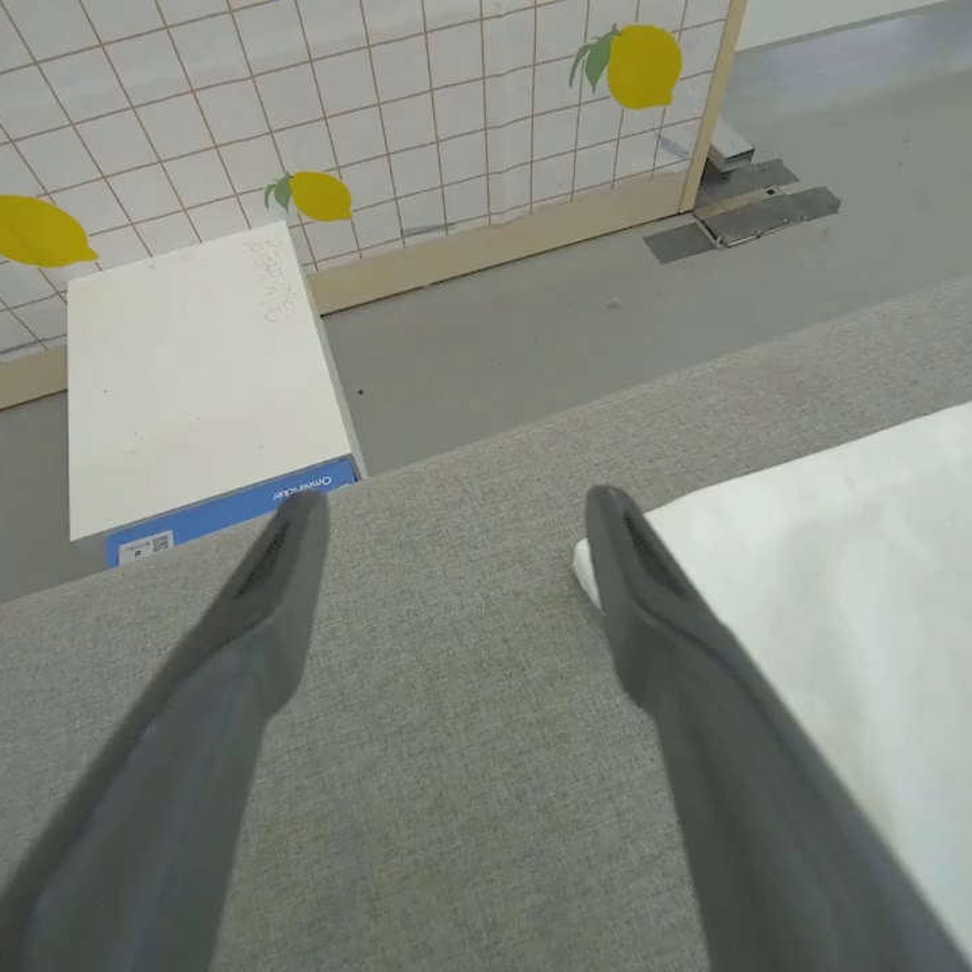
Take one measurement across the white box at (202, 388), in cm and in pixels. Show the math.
Actual size ≈ 22.8 cm
Endpoints: (69, 430), (328, 350)
Apparent size = √((328 − 69)² + (430 − 350)²) = 271 px
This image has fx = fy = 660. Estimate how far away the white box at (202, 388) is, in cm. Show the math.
Depth = focal length × actual size / apparent size = 660 × 22.8 / 271 = 55.5 cm
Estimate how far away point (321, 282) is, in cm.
73.6
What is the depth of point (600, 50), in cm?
61.3
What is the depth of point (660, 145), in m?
0.723
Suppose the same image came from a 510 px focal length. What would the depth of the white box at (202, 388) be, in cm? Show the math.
Depth = focal length × actual size / apparent size = 510 × 22.8 / 271 = 42.9 cm
